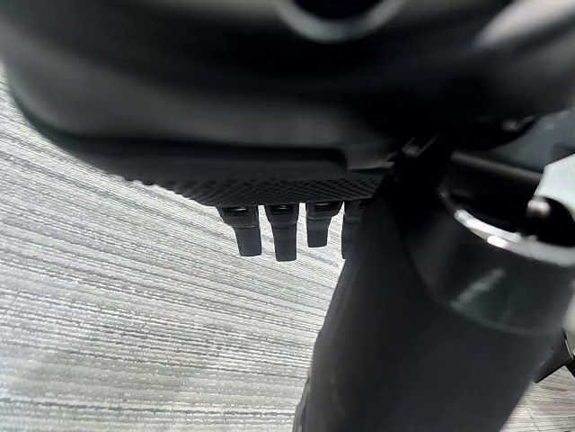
Q: Let me know the depth of the spot at pixel [289, 126]. Give it in cm.
A: 5.1 centimetres
Q: For the spot at pixel [315, 409] and the spot at pixel [59, 158], whose distance to the camera is larger?
A: The spot at pixel [59, 158]
Q: Find the distance between the spot at pixel [211, 157] and the camera. Give it in cm.
A: 5.7 centimetres
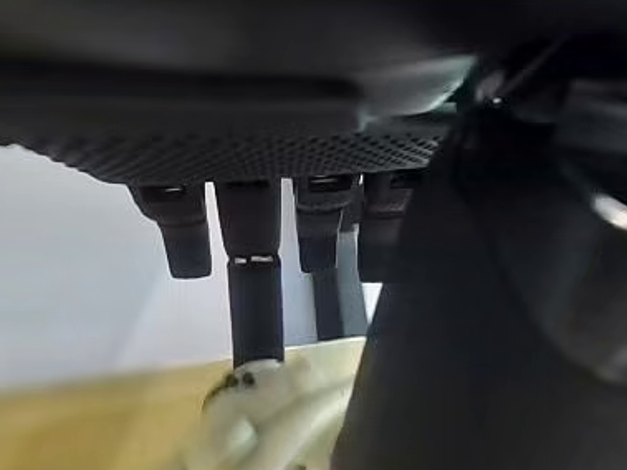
Q: Let me know the depth of the spot at pixel [280, 414]. Give it in cm.
A: 13.4 centimetres
Q: For the spot at pixel [535, 454] and the spot at pixel [301, 412], whose distance to the camera is larger?
A: The spot at pixel [301, 412]
Q: Find the distance between the spot at pixel [301, 12] and the camera. Give it in cm.
A: 4.9 centimetres
